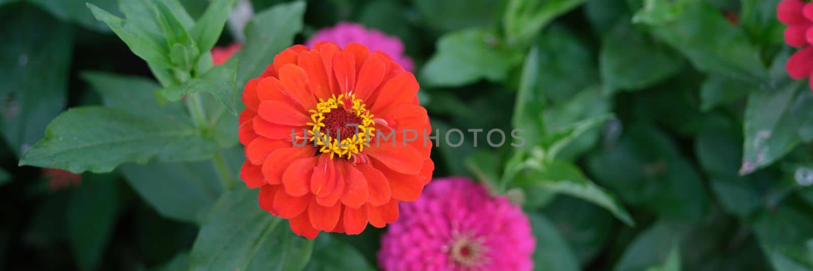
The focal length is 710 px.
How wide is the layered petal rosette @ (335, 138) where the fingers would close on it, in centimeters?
about 7.5 centimeters
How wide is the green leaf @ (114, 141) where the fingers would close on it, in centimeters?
about 2.4 centimeters
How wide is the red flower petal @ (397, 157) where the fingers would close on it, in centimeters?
about 1.0 centimeters
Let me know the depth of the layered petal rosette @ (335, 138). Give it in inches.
about 11.3 inches
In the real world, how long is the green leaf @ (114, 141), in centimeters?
about 7.7 centimeters
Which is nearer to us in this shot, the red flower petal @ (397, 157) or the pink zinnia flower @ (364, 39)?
the red flower petal
